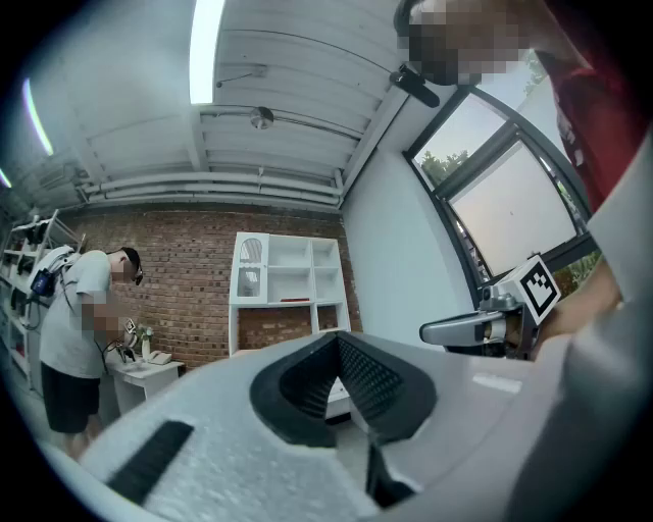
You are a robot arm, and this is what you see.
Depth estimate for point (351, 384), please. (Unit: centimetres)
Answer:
8.5 centimetres.
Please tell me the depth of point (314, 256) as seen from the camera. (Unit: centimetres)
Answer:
It's about 171.8 centimetres away.
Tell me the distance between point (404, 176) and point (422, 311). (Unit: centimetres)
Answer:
Roughly 111.2 centimetres.
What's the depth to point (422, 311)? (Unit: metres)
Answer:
It's 0.995 metres away.
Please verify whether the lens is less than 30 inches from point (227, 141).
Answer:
no
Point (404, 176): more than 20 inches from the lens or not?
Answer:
yes
